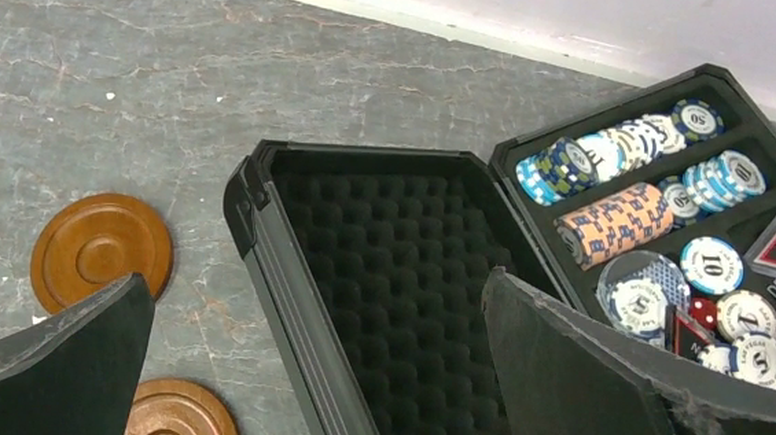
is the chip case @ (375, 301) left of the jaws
No
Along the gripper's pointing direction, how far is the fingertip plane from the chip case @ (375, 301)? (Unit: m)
0.087
